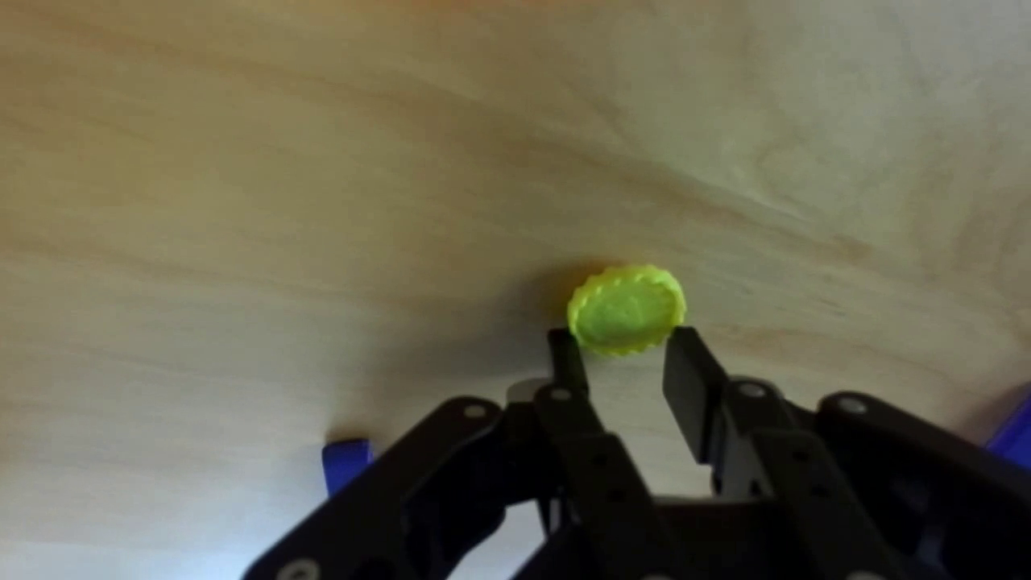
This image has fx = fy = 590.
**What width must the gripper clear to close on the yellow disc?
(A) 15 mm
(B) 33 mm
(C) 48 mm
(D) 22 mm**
(B) 33 mm

